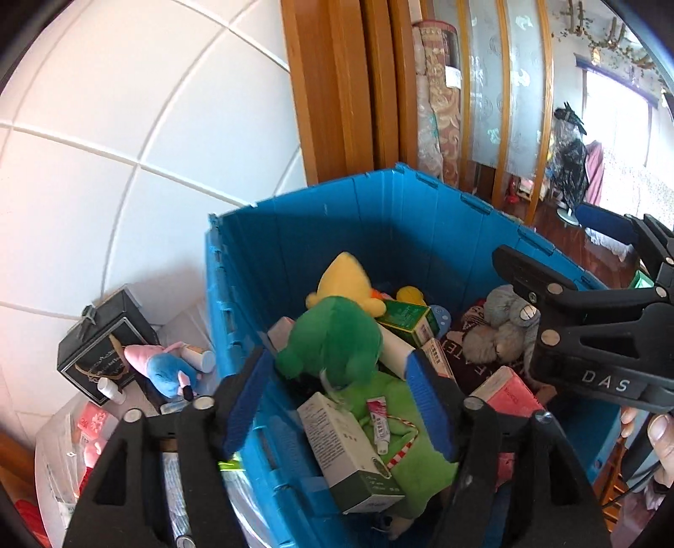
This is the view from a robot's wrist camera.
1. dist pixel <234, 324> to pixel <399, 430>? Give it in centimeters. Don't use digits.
twenty-two centimetres
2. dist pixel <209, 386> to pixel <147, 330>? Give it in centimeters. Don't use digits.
twenty-three centimetres
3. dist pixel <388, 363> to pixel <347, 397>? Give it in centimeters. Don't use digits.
eight centimetres
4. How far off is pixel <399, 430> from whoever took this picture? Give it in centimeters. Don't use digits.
twenty-six centimetres
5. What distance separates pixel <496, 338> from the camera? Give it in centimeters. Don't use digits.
twenty-seven centimetres
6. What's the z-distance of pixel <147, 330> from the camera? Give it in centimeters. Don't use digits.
fifty-three centimetres
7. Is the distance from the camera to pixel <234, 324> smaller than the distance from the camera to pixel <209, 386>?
yes
